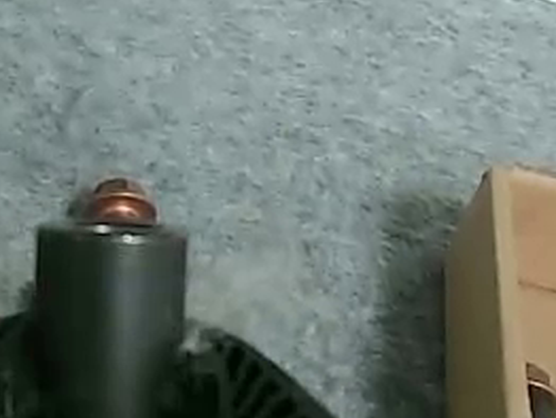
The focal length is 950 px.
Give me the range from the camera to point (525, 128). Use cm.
approx. 37 centimeters
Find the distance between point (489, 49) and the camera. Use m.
approx. 0.40 meters
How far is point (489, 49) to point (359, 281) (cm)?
approx. 16 centimeters
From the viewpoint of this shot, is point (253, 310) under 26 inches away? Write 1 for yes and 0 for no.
1
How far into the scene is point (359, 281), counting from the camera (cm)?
approx. 28 centimeters
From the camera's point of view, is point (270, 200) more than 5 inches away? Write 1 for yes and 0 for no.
1
